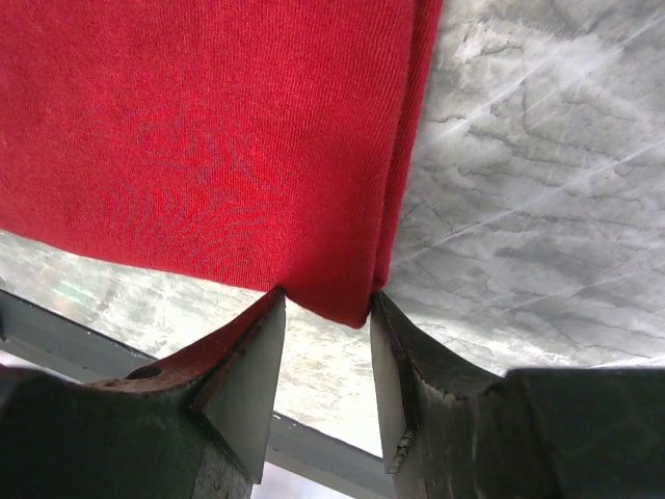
How far forward along the gripper's axis does the red cloth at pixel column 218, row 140 sit relative to the gripper's fingertips?
1.4 cm

Does the red cloth lie left or right of the jaws?
Left

